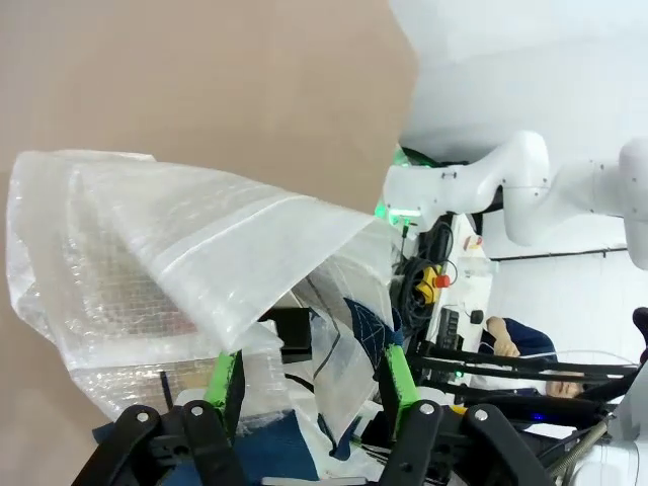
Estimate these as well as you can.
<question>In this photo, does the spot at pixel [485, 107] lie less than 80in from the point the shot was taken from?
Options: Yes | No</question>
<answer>Yes</answer>
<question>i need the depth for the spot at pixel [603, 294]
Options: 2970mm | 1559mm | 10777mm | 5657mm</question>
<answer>1559mm</answer>
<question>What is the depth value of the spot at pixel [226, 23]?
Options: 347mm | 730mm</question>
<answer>347mm</answer>
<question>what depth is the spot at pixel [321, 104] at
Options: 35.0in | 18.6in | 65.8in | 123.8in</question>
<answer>18.6in</answer>
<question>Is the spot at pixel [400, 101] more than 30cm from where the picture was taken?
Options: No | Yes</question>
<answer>Yes</answer>
